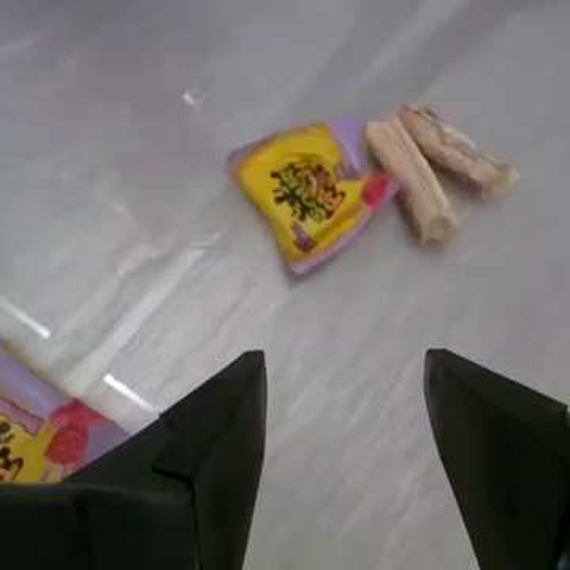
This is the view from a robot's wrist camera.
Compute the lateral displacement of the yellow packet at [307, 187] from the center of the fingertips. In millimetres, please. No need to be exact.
left by 4 millimeters
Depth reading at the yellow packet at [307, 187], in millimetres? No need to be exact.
268 millimeters
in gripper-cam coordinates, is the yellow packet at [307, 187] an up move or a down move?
up
